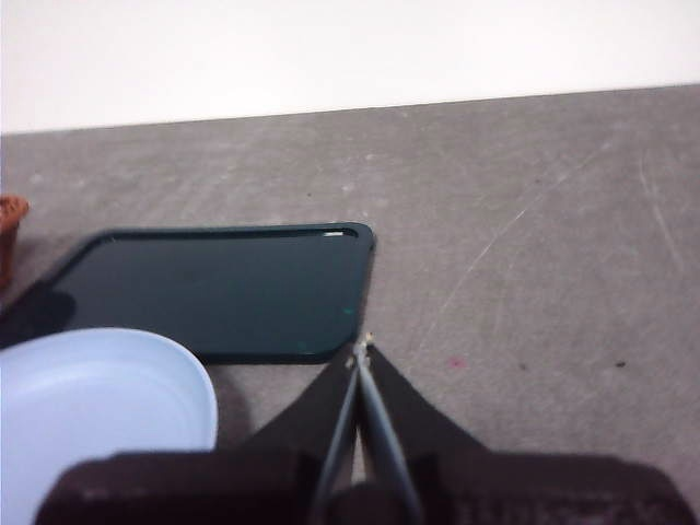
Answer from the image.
claw tip to the flat black tray at x=218, y=290 distance ... 10.5 in.
claw tip to the plate at x=98, y=405 distance ... 9.2 in.
